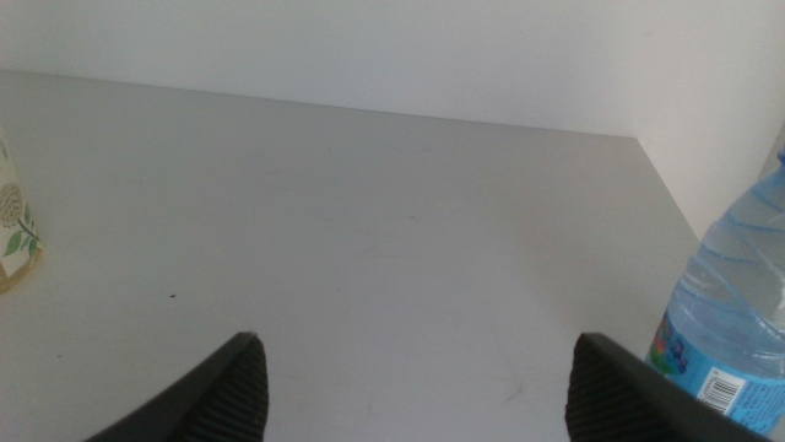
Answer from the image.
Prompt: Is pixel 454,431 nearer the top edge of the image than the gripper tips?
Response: no

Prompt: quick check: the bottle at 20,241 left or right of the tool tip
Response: left

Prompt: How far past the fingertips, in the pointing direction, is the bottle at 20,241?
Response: about 222 mm

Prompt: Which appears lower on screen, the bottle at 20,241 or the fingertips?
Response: the fingertips

